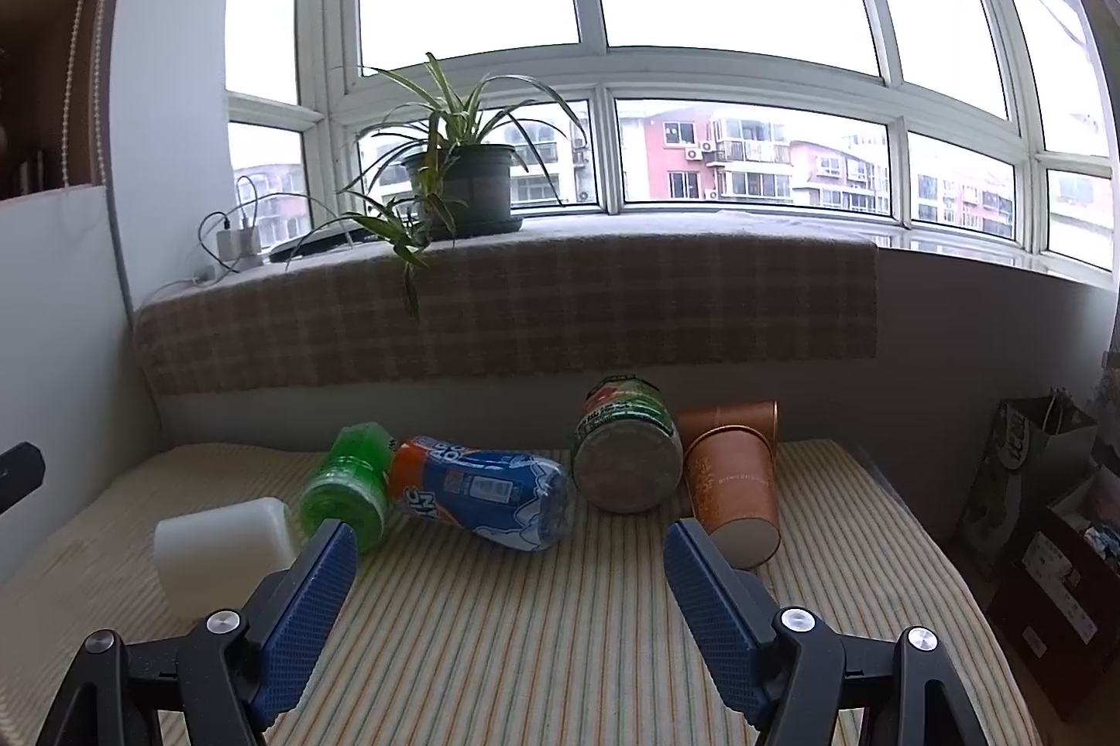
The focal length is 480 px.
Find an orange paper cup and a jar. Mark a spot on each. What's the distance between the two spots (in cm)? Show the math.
Orange paper cup: pixel (734, 484), depth ≈ 27.2 cm
Jar: pixel (623, 456), depth ≈ 32.7 cm
Offset across the image ≈ 6.2 cm
Depth offset = 32.7 − 27.2 = 5.5 cm
Total distance = √(offset across the image² + depth offset²) = √(6.2² + 5.5²) = 8.3 cm
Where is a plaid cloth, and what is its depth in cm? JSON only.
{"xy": [520, 299], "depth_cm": 44.2}
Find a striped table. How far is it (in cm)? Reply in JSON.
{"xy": [520, 656], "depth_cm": 23.7}
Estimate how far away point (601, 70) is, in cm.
94.3
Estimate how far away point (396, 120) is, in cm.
104.6
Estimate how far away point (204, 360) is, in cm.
51.7
